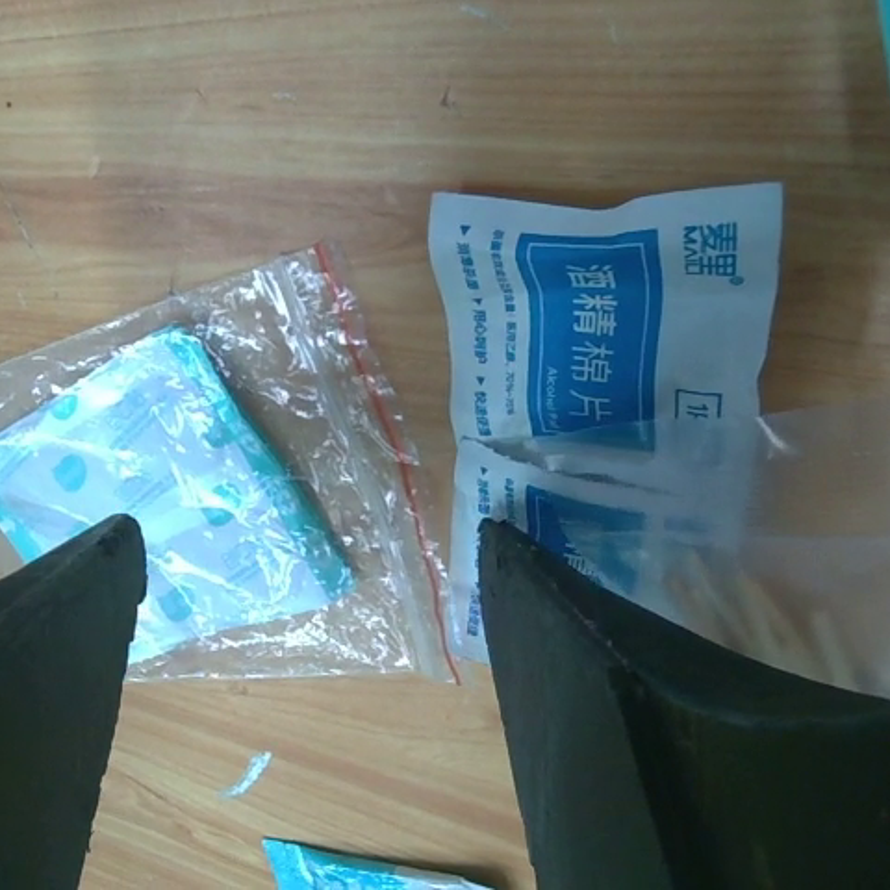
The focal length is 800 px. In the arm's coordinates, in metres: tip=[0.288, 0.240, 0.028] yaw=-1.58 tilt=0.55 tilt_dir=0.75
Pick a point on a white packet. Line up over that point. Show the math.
White packet: at (605, 301)
Going straight down, the gripper lands at: (342, 499)
Offset right in the image ~ 0.046 m
Offset up in the image ~ 0.047 m
Image right, in the arm's axes = (cos(yaw), sin(yaw)) = (cos(-1.58), sin(-1.58)) = (-0.009, -1.000)
Image up, in the arm's axes = (-sin(yaw), cos(yaw)) = (1.000, -0.009)
Move = offset right * image right + offset up * image up = 0.046 * (-0.009, -1.000) + 0.047 * (1.000, -0.009) = (0.047, -0.046) m
Target = tip + move = (0.288, 0.240) + (0.047, -0.046) = (0.335, 0.194) m
Distance to move = sqrt(0.047**2 + (-0.046)**2) = 0.066 m
Lined up before moving (within 0.02 m)? 0.066 >= 0.02, so no
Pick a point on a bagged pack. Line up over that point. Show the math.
Bagged pack: at (203, 418)
Going straight down, the gripper lands at: (342, 499)
Offset right in the image ~ -0.029 m
Offset up in the image ~ 0.015 m
Image right, in the arm's axes = (cos(yaw), sin(yaw)) = (cos(-1.58), sin(-1.58)) = (-0.009, -1.000)
Image up, in the arm's axes = (-sin(yaw), cos(yaw)) = (1.000, -0.009)
Move = offset right * image right + offset up * image up = -0.029 * (-0.009, -1.000) + 0.015 * (1.000, -0.009) = (0.015, 0.029) m
Target = tip + move = (0.288, 0.240) + (0.015, 0.029) = (0.303, 0.269) m
Distance to move = sqrt(0.015**2 + 0.029**2) = 0.033 m
Lined up before moving (within 0.02 m)? 0.033 >= 0.02, so no
